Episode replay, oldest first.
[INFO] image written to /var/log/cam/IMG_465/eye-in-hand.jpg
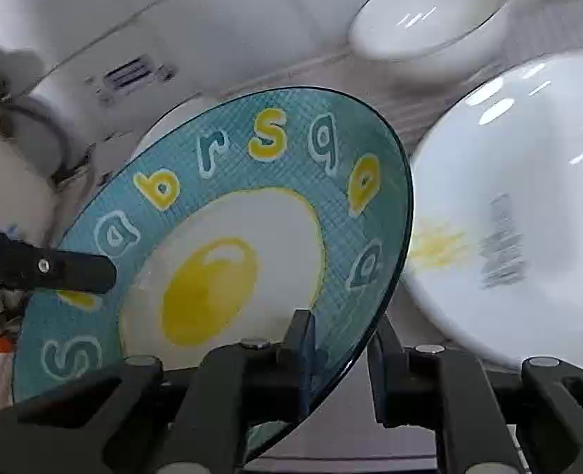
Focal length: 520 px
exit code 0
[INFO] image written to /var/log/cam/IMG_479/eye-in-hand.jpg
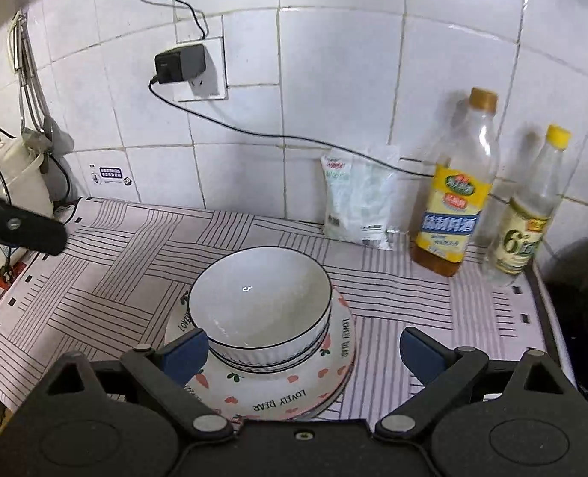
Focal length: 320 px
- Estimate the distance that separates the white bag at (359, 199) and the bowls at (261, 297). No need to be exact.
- 215 millimeters
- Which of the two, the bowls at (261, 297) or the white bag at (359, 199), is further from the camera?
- the white bag
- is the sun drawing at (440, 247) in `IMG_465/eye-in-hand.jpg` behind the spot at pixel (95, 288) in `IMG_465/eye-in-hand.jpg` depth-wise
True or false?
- true
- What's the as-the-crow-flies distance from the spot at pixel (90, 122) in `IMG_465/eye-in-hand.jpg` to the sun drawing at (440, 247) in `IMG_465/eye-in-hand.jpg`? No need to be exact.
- 552 millimeters
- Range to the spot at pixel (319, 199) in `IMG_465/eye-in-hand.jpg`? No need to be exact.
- 203 millimeters
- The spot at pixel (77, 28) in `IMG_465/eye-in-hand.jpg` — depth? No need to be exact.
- 526 millimeters
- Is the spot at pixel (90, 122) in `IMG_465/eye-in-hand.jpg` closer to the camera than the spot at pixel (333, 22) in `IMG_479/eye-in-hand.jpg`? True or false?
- false
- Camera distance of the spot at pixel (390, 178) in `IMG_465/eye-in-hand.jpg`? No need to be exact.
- 171 millimeters
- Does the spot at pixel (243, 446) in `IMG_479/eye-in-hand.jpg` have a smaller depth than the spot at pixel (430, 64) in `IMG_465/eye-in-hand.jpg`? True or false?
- true
